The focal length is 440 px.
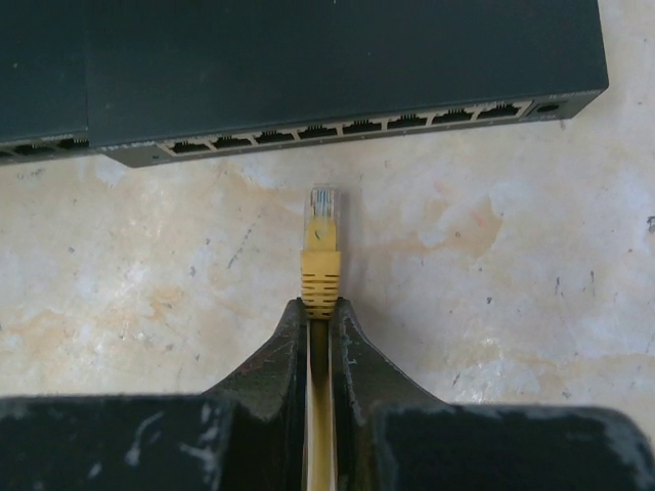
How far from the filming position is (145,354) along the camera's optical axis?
15.9 centimetres

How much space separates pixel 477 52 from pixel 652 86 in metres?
0.069

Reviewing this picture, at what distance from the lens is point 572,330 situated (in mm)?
144

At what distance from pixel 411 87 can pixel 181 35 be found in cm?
7.5

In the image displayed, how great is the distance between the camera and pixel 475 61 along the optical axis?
0.130m

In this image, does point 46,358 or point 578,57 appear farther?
point 46,358

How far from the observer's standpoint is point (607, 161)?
147 mm

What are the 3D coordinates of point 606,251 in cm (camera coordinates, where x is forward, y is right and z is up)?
(14.5, 9.3, -0.2)

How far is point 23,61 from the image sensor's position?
0.483 feet

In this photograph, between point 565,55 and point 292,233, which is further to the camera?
point 292,233

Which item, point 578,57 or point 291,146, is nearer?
point 578,57

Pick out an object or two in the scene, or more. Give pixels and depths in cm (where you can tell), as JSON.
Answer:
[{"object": "yellow cable", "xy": [319, 409]}, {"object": "plug", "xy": [320, 220], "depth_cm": 14.4}]

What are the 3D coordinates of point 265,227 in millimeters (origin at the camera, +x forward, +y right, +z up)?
(158, -22, 6)

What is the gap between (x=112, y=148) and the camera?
0.142 meters

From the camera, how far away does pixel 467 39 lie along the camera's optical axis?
0.131m

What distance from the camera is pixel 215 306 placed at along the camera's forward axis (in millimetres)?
158

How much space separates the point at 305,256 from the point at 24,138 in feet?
0.329
